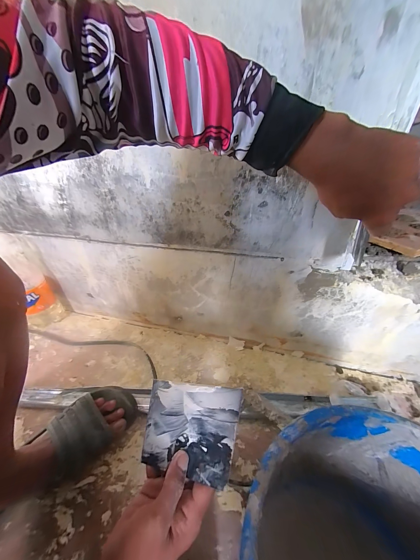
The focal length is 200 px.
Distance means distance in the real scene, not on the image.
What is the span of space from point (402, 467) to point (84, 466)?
51.5 centimetres

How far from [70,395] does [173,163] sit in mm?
591

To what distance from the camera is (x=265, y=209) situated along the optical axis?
380 millimetres

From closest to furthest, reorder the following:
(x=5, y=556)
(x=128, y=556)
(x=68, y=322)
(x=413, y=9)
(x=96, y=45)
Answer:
(x=96, y=45)
(x=128, y=556)
(x=413, y=9)
(x=5, y=556)
(x=68, y=322)

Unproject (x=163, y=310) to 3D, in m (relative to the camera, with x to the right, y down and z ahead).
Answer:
(-0.141, 0.093, 0.611)

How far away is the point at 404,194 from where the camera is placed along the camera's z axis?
19.9cm

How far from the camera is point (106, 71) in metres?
0.152

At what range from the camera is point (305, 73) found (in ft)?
0.908

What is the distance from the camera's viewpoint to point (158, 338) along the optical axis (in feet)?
2.070

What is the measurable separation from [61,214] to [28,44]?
46.0 centimetres

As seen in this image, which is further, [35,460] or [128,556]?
[35,460]

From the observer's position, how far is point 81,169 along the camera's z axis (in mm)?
428

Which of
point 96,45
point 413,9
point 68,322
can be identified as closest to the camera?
point 96,45

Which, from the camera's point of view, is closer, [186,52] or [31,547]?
[186,52]

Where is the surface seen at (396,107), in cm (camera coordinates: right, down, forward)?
(24.7, -22.8, 26.8)

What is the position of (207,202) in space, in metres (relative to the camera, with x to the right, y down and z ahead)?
(-0.005, -0.152, 0.400)

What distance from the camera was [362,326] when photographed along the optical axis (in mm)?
459

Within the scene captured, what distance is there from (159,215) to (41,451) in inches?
19.12

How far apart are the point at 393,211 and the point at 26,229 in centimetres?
81.4

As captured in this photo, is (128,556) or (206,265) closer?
(128,556)

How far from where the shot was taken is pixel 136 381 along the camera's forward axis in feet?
1.723

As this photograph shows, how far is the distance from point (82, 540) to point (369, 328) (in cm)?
65.5

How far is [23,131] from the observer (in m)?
0.146
